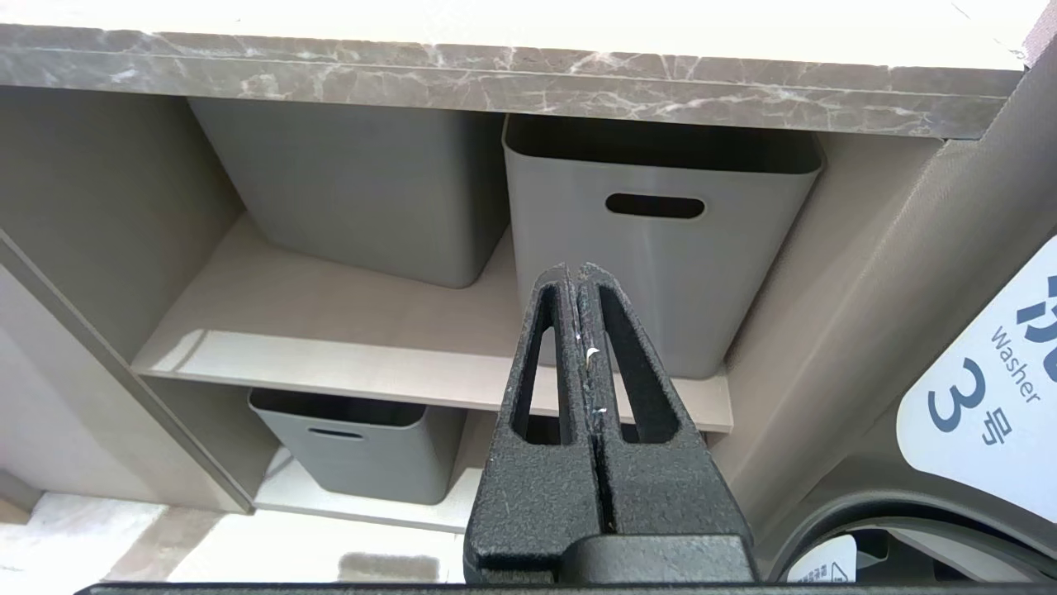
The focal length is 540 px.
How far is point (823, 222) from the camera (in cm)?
41.7
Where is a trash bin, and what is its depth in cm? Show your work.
Pixel: (662, 201)
Opposite edges: (515, 240), (774, 255)
Apparent size = sqrt((774 - 515)**2 + (255 - 240)**2) = 259 px
Actual size ~ 23.2 cm
Distance = focal length * actual size / apparent size = 540 * 23.2 / 259 = 48.4 cm
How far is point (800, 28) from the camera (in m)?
0.284
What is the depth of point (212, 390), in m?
0.810
